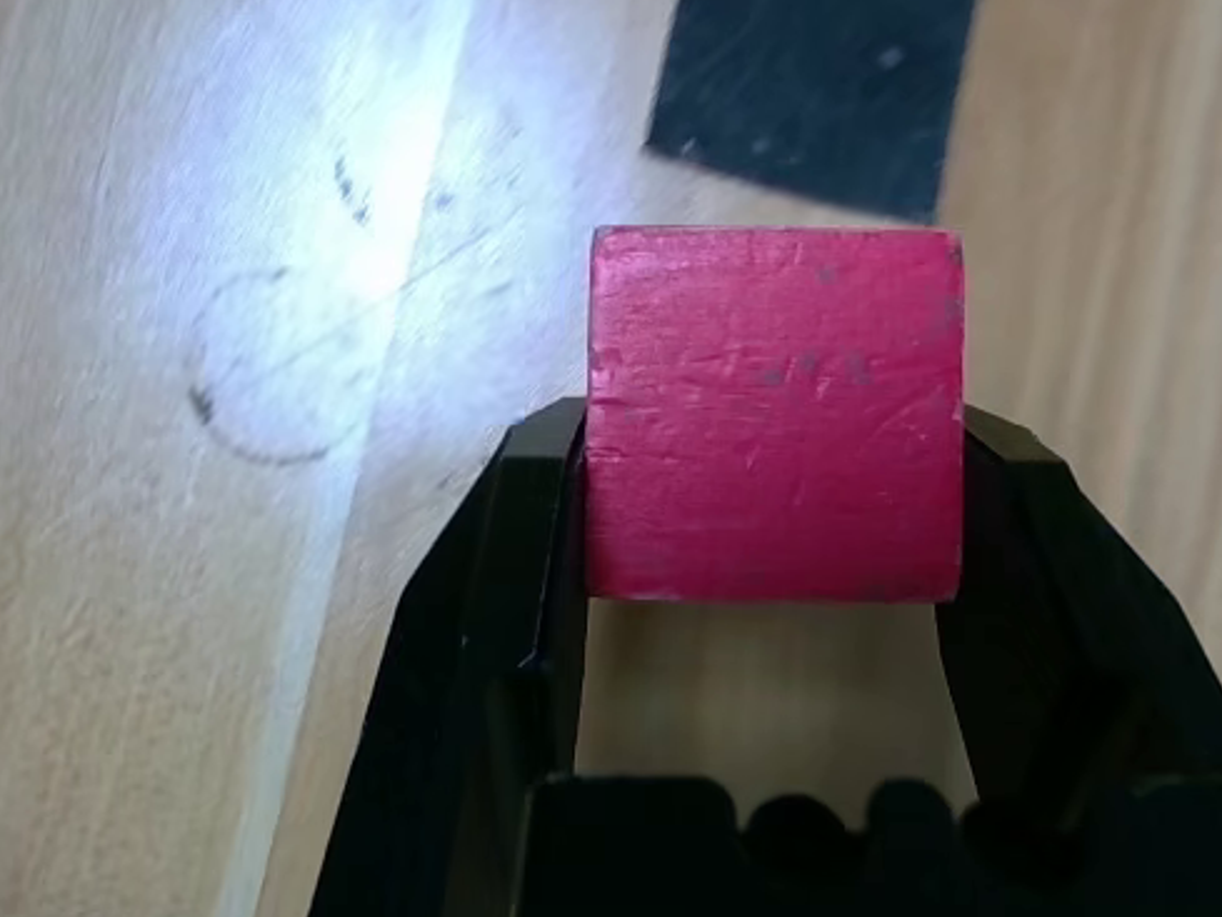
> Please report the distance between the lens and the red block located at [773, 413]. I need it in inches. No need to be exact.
Maybe 4 inches.
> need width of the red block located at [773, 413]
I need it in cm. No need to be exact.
Just about 4 centimeters.
